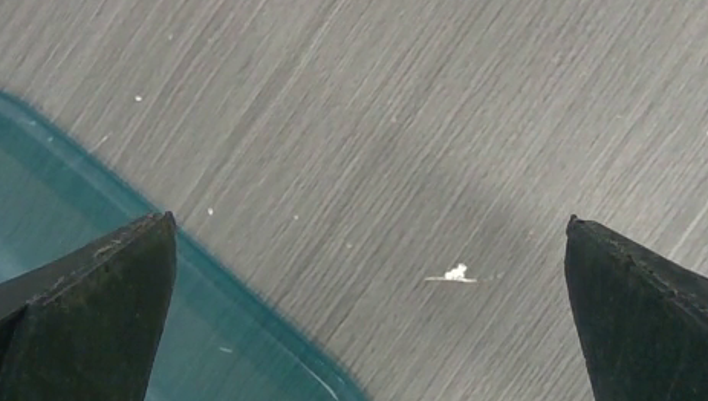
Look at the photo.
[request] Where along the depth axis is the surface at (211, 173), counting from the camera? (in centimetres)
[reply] 34
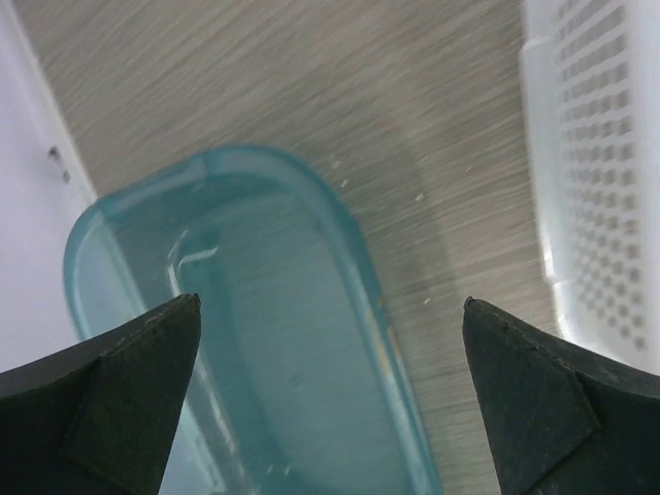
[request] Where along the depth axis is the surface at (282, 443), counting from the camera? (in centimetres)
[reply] 40
